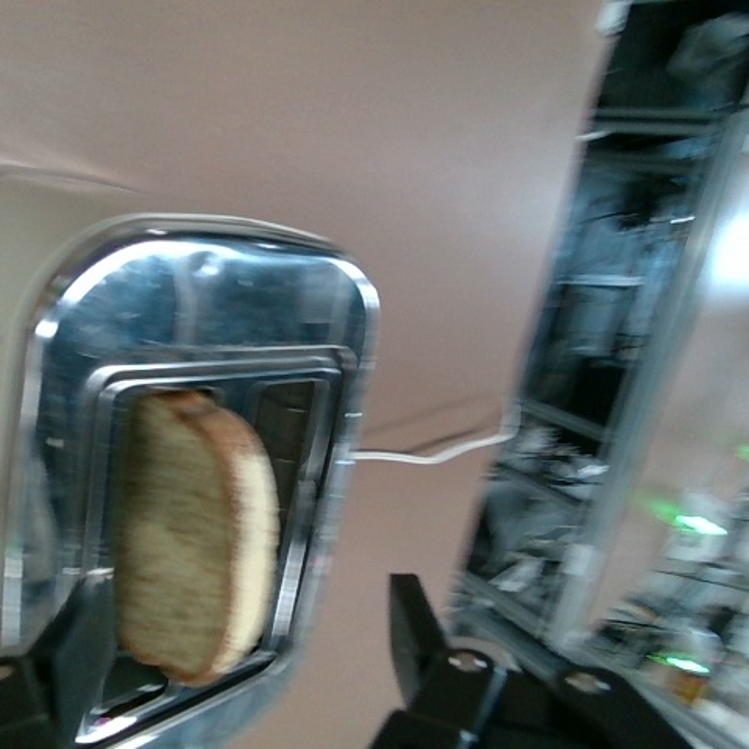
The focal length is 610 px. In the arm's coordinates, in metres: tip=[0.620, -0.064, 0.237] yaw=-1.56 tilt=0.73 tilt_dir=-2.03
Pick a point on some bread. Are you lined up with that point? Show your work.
Bread: at (191, 532)
Where the gripper would land if lowered vertically: (155, 504)
Offset right in the picture ≈ 0.007 m
Offset up in the picture ≈ -0.009 m
Picture right, in the arm's axes = (cos(yaw), sin(yaw)) = (cos(-1.56), sin(-1.56)) = (0.011, -1.000)
Picture up, in the arm's axes = (-sin(yaw), cos(yaw)) = (1.000, 0.011)
Move = offset right · picture right + offset up · picture up = 0.007 · (0.011, -1.000) + (-0.009) · (1.000, 0.011) = (-0.009, -0.007) m
New position = tip + move = (0.620, -0.064) + (-0.009, -0.007) = (0.611, -0.071) m
Distance to move = √((-0.009)² + (-0.007)²) = 0.011 m
Lined up (within 0.02 m)? 0.011 < 0.02, so yes
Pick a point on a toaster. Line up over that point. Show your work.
Toaster: at (99, 453)
Where the gripper would land if lowered vertically: (155, 504)
Offset right in the picture ≈ -0.014 m
Offset up in the picture ≈ 0.021 m
Picture right, in the arm's axes = (cos(yaw), sin(yaw)) = (cos(-1.56), sin(-1.56)) = (0.011, -1.000)
Picture up, in the arm's axes = (-sin(yaw), cos(yaw)) = (1.000, 0.011)
Move = offset right · picture right + offset up · picture up = -0.014 · (0.011, -1.000) + 0.021 · (1.000, 0.011) = (0.021, 0.014) m
New position = tip + move = (0.620, -0.064) + (0.021, 0.014) = (0.641, -0.050) m
Distance to move = √(0.021² + 0.014²) = 0.025 m
Lined up before moving (within 0.02 m)? 0.025 ≥ 0.02, so no
